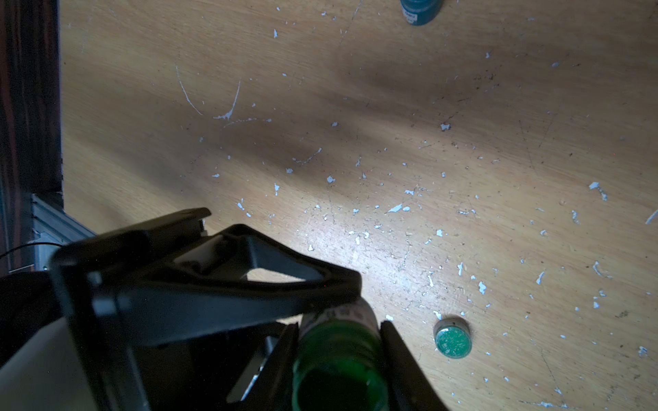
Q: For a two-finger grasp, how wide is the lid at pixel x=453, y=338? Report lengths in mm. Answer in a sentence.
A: The breadth of the lid at pixel x=453, y=338 is about 34 mm.
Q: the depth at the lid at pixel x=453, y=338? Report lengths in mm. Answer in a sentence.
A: From the viewpoint of this photo, the lid at pixel x=453, y=338 is 223 mm away.
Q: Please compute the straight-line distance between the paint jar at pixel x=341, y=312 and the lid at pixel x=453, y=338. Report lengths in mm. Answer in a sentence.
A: The lid at pixel x=453, y=338 lies at a distance from the paint jar at pixel x=341, y=312 of about 198 mm.
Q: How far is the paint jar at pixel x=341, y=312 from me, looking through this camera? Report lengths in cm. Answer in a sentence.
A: The camera sees the paint jar at pixel x=341, y=312 at a depth of 8.5 cm.
